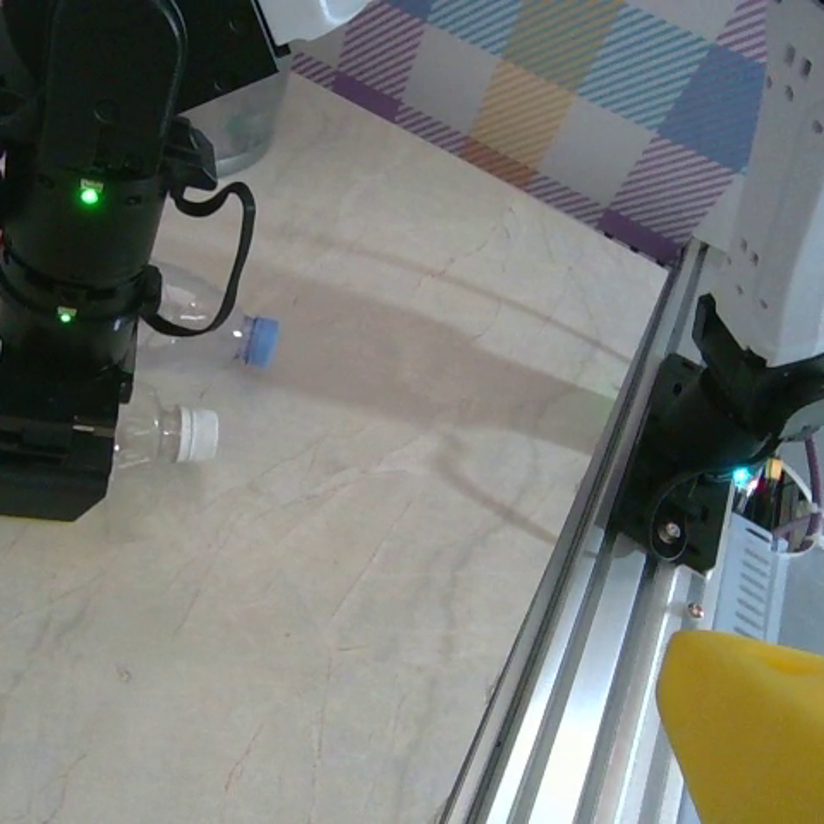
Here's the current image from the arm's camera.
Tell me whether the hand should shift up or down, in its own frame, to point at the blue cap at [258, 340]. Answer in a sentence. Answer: It's down in the gripper's frame.
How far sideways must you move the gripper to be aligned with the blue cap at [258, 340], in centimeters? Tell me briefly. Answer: Estimate: 3.5 centimetres to the left.
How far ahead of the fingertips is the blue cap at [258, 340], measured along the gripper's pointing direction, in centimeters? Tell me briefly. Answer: Roughly 33.2 centimetres ahead of the tips.
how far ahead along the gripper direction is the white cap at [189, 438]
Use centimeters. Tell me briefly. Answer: Still 26.7 centimetres.
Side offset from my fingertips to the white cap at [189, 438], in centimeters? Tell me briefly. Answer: 7.0 centimetres to the left or so.
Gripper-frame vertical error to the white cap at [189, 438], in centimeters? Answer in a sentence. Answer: It's 10.6 centimetres down.
